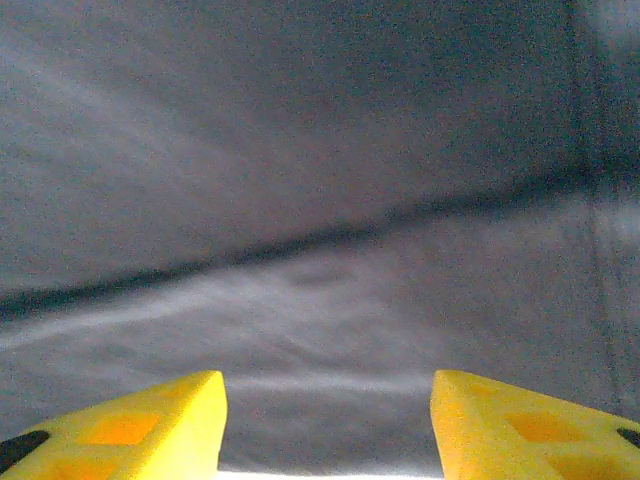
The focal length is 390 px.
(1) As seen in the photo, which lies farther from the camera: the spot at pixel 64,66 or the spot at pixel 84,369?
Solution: The spot at pixel 84,369, it's more distant.
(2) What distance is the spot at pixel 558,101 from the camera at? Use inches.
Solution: About 5.0 inches from the camera.
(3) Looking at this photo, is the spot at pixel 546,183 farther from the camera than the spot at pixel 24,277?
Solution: no
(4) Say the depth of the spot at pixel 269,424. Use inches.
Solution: The spot at pixel 269,424 sits about 8.6 inches away.
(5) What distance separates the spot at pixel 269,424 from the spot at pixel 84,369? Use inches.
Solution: My estimate is 5.1 inches.
